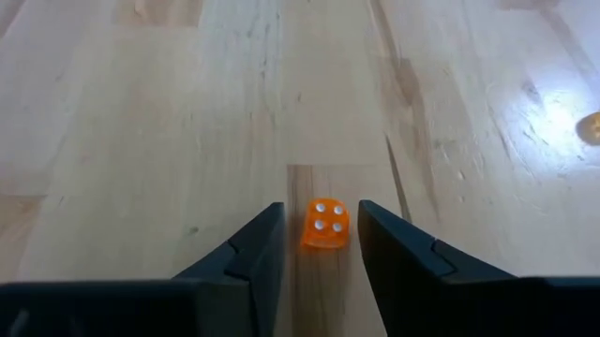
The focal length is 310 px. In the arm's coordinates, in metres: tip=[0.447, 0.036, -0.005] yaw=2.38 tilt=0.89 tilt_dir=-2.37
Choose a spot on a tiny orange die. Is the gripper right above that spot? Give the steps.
Tiny orange die: at (326, 225)
Spot straight below the gripper: (327, 218)
Error right in the image ≈ -0.001 m
Error up in the image ≈ -0.004 m
Image right, in the arm's axes = (cos(yaw), sin(yaw)) = (cos(2.38), sin(2.38)) = (-0.724, 0.690)
Image up, in the arm's axes = (-sin(yaw), cos(yaw)) = (-0.690, -0.724)
Move = error right × image right + error up × image up = -0.001 × (-0.724, 0.690) + (-0.004) × (-0.690, -0.724) = (0.003, 0.002) m
New position = tip + move = (0.447, 0.036) + (0.003, 0.002) = (0.450, 0.038) m
Length of the move = √(0.003² + 0.002²) = 0.004 m
Lined up (within 0.02 m)? 0.004 < 0.02, so yes
